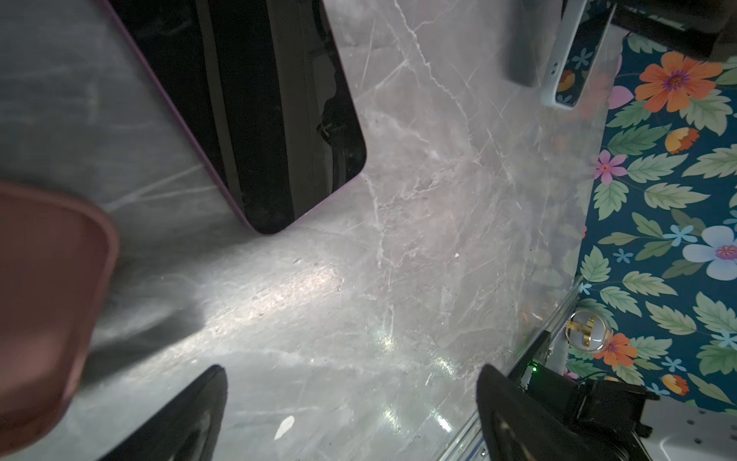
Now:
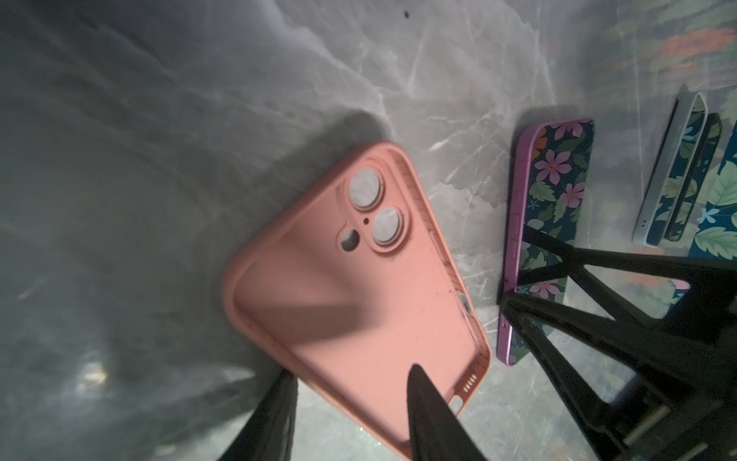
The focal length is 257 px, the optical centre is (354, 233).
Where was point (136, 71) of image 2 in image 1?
out of view
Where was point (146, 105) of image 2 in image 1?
out of view
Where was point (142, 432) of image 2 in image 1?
out of view
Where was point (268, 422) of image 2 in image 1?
on the gripper
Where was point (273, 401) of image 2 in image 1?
on the gripper
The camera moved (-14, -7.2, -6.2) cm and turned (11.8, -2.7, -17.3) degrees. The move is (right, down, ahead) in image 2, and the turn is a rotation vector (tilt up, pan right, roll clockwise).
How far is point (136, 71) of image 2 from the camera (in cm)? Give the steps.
Match in image 1: out of view, so can't triangulate
Estimated depth ≈ 6.0 cm
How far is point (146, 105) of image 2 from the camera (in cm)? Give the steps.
Match in image 1: out of view, so can't triangulate
Estimated depth ≈ 6.2 cm
